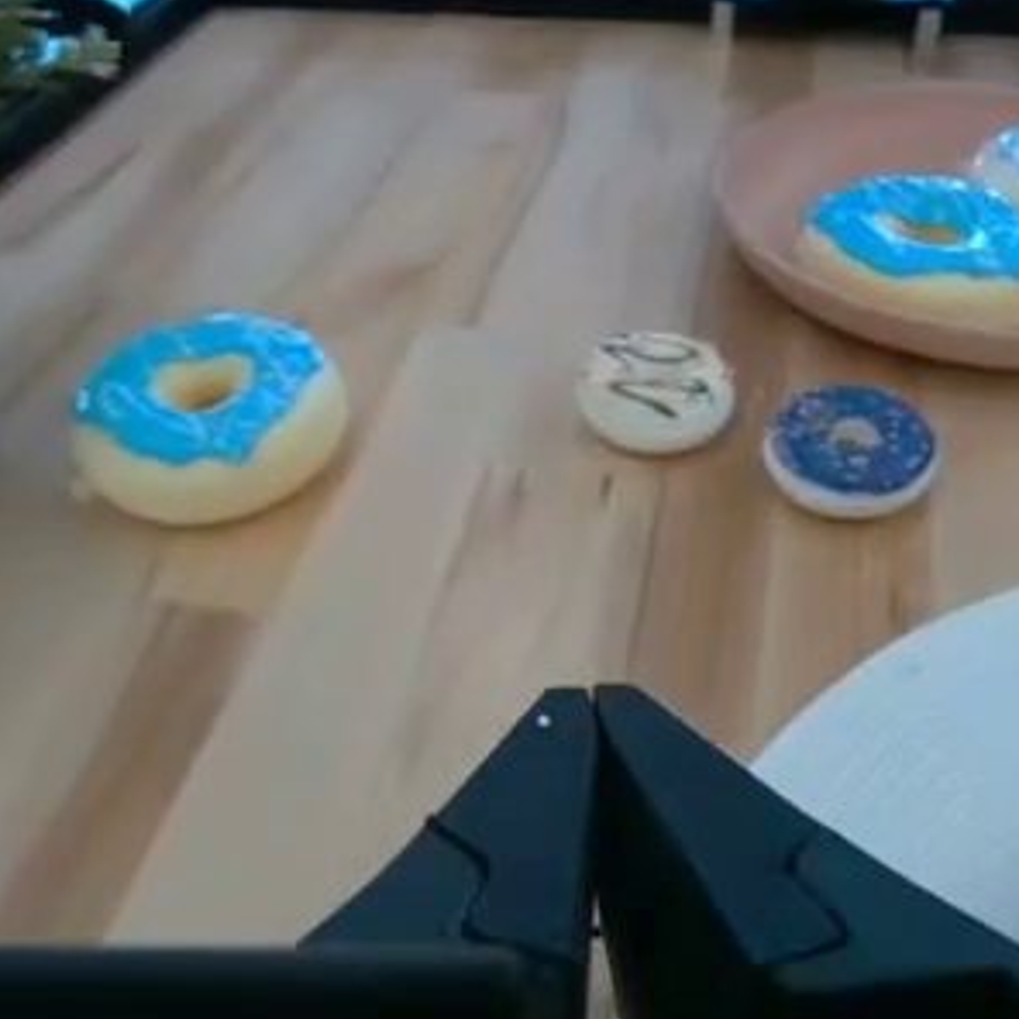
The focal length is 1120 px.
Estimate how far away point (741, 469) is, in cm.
33.8
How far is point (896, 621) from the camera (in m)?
0.291
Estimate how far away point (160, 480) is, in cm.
31.4
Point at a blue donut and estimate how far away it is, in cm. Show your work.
Pixel: (852, 445)
Endpoints: (769, 442), (934, 442)
Span in pixels = 934 - 769 = 165 px
Actual span ~ 4.7 cm
Depth = focal length * actual span / span in pixels = 1120 * 4.7 / 165 = 31.9 cm
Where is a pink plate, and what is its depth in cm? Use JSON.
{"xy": [827, 142], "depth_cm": 45.8}
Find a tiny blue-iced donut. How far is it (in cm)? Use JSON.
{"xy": [920, 242], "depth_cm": 36.4}
